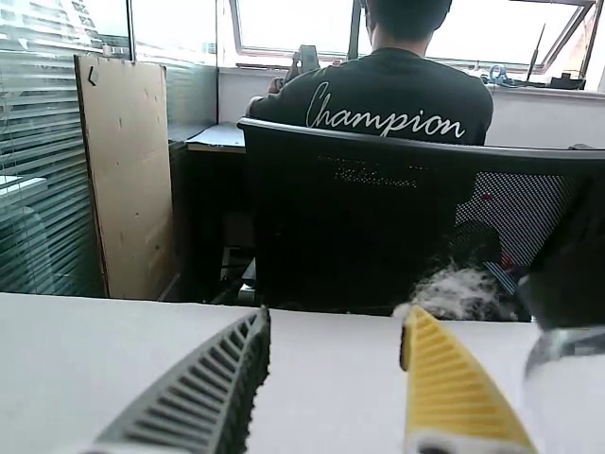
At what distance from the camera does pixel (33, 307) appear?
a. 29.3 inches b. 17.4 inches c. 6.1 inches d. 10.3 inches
b.
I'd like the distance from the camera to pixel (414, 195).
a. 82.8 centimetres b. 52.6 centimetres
b.
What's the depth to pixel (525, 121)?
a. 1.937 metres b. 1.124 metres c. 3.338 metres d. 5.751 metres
a.
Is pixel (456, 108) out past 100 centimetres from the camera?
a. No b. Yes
a.
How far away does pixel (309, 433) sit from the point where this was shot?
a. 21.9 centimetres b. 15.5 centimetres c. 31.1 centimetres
c.
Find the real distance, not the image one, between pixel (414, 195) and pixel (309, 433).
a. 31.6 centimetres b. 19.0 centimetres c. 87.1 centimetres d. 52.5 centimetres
a.
